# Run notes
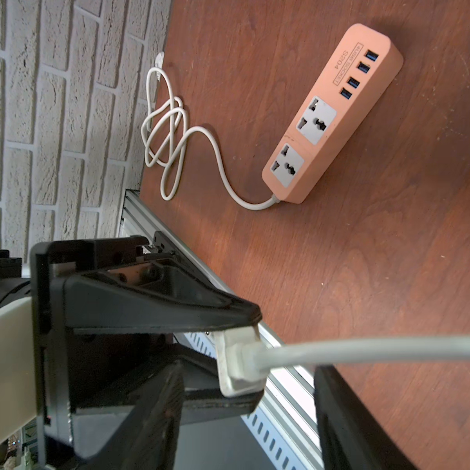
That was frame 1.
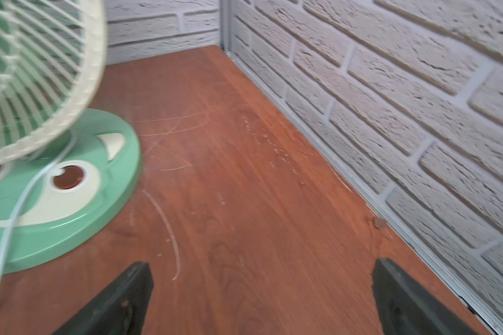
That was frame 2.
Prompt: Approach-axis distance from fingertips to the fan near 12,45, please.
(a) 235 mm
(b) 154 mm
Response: (b) 154 mm

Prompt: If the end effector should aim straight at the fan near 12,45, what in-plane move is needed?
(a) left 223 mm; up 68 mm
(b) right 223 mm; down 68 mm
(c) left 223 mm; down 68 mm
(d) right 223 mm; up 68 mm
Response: (a) left 223 mm; up 68 mm

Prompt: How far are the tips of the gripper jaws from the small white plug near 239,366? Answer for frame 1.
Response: 8 mm

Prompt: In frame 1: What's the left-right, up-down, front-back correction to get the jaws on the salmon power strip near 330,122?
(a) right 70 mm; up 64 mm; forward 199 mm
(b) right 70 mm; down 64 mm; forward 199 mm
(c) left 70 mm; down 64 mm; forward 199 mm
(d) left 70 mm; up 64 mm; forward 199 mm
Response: (a) right 70 mm; up 64 mm; forward 199 mm

